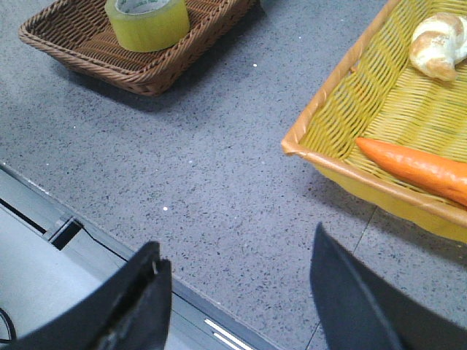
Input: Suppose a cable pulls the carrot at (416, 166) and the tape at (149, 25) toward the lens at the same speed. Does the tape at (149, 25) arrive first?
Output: No
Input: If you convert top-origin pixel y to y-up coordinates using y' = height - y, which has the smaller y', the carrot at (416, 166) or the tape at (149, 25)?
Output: The carrot
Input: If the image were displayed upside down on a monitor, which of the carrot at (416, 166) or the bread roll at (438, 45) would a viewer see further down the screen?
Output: The bread roll
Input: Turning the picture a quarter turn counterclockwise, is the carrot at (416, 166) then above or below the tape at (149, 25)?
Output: Above
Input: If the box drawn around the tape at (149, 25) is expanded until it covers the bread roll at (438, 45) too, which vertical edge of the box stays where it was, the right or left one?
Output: Left
